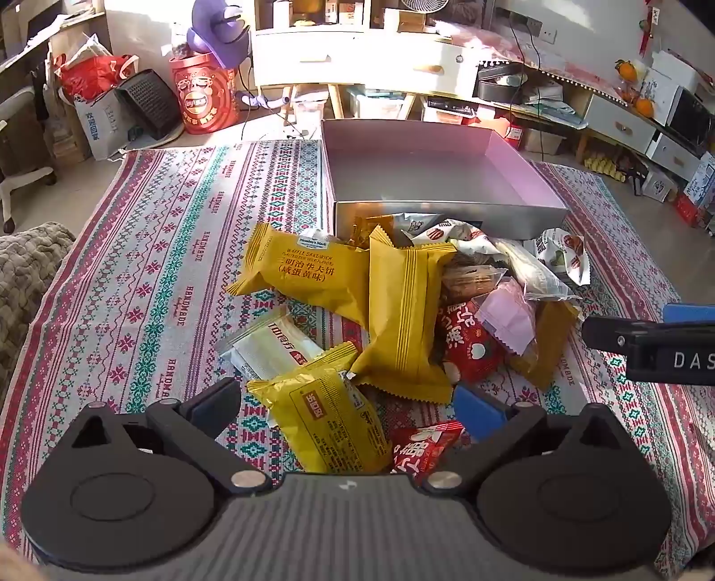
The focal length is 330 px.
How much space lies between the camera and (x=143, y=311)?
0.248 m

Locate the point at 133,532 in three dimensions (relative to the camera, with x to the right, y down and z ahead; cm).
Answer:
(-3.4, 3.6, 3.5)

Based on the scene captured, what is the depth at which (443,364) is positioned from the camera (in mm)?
212

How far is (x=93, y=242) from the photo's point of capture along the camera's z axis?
0.296m

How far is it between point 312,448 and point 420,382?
8.1 centimetres

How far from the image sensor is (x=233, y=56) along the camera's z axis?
92.5 centimetres

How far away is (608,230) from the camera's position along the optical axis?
0.357 metres

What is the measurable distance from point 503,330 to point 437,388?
0.056 meters

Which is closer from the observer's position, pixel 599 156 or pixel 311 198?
pixel 311 198

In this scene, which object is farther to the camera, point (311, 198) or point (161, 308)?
point (311, 198)

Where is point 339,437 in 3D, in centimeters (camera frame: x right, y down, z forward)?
(-0.4, 6.8, 16.3)

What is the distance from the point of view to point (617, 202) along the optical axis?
40.9cm

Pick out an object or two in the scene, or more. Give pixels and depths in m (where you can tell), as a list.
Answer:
- empty silver box (439, 175): 0.383 m
- red packet (425, 447): 0.167 m
- white desk (358, 58): 0.902 m
- patterned cloth (157, 268): 0.278 m
- grey blanket (27, 268)
- small yellow packet (331, 425): 0.164 m

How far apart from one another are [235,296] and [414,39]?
1.090 metres

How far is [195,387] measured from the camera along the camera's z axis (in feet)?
0.699

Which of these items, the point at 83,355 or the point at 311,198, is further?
the point at 311,198

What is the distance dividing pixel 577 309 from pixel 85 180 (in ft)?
5.202

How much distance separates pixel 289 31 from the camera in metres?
0.808
